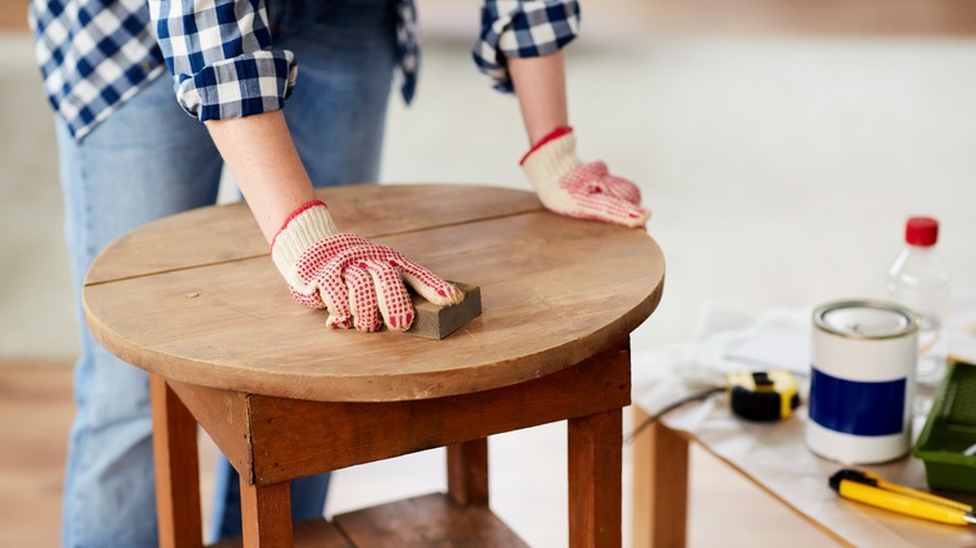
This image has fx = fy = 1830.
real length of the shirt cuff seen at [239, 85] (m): 0.11
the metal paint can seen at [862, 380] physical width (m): 0.11
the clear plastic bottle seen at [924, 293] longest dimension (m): 0.20
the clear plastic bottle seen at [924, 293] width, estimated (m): 0.07
